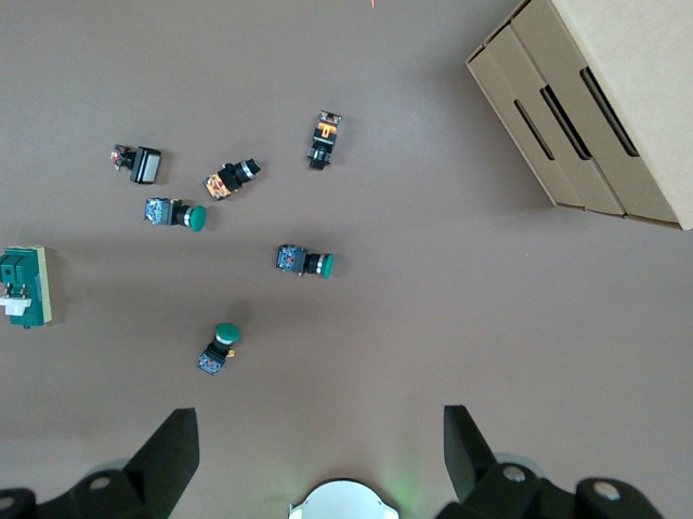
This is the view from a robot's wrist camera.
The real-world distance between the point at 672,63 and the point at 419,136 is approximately 30 centimeters.
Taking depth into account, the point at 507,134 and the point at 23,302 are 74 centimeters apart.
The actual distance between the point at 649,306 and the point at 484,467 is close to 67 centimeters.
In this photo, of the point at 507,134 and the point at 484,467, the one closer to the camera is the point at 484,467.
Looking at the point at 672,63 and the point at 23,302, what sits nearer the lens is the point at 672,63.
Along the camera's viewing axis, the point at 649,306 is 63 centimeters out.
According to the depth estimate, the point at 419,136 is 59 centimeters from the camera.
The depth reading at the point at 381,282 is 63 centimeters.
